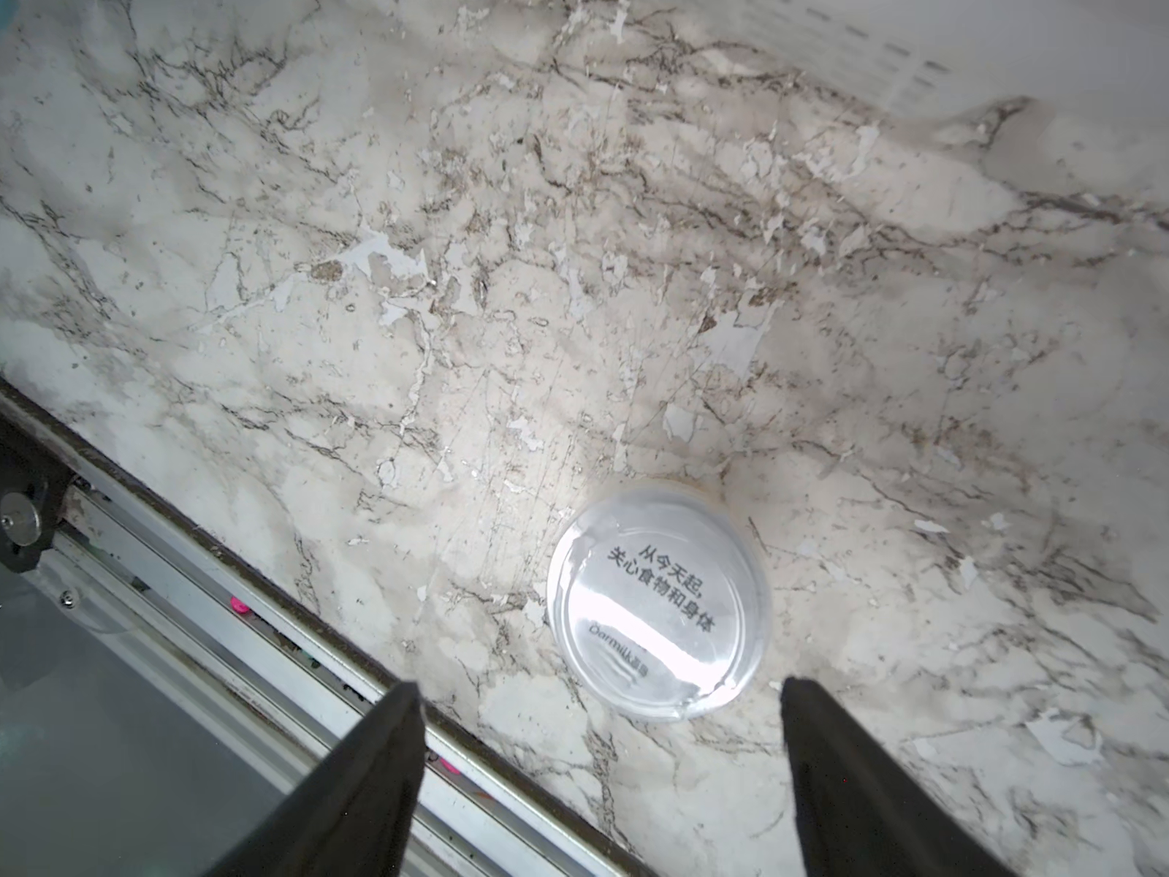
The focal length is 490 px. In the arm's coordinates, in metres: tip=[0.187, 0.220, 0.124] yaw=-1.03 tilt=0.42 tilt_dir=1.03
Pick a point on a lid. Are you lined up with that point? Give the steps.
Lid: at (658, 589)
Where the gripper would land: (635, 586)
Gap right in the image ≈ 0.008 m
Gap up in the image ≈ 0.000 m
Image right, in the arm's axes = (cos(yaw), sin(yaw)) = (cos(-1.03), sin(-1.03)) = (0.515, -0.857)
Image up, in the arm's axes = (-sin(yaw), cos(yaw)) = (0.857, 0.515)
Move = gap right × image right + gap up × image up = 0.008 × (0.515, -0.857) + 0.000 × (0.857, 0.515) = (0.004, -0.007) m
New position = tip + move = (0.187, 0.220) + (0.004, -0.007) = (0.191, 0.213) m
Distance to move = √(0.004² + (-0.007)²) = 0.008 m
Lined up (within 0.02 m)? 0.008 < 0.02, so yes
